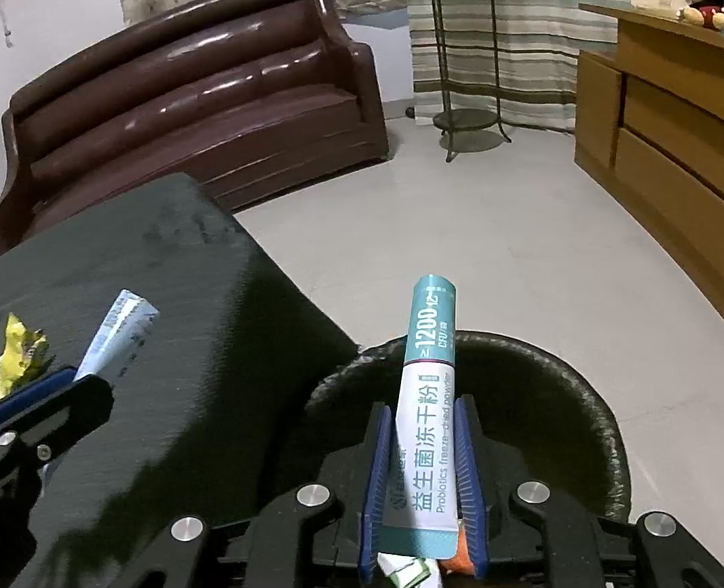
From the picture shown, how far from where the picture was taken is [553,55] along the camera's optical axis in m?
1.468

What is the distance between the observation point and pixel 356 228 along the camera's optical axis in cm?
140.0

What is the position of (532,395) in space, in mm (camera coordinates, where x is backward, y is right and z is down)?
(-273, 120, 72)

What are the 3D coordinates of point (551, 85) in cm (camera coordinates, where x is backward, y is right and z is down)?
(-156.3, 81.2, -95.6)

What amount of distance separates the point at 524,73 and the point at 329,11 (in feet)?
3.200

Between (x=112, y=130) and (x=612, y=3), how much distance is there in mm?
2269

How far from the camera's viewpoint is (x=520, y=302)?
98.8cm

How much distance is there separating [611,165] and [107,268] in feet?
4.578

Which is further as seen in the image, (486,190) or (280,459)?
(486,190)

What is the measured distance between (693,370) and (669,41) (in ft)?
2.572

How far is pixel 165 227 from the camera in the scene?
0.415m

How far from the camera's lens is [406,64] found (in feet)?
6.459

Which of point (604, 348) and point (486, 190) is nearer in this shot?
point (604, 348)

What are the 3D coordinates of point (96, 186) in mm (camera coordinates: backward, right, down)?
(-1498, -1164, -469)

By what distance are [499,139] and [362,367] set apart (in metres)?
1.685

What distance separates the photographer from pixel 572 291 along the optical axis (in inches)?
38.25

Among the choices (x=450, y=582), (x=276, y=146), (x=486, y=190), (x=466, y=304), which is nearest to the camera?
(x=450, y=582)

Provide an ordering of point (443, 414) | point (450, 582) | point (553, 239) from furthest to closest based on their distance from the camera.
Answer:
point (553, 239), point (450, 582), point (443, 414)

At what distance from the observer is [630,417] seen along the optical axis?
67.1 centimetres

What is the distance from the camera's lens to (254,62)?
1.790 metres

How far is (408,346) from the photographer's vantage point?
13.1 cm

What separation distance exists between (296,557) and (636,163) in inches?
52.53

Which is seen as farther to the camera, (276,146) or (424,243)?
(276,146)
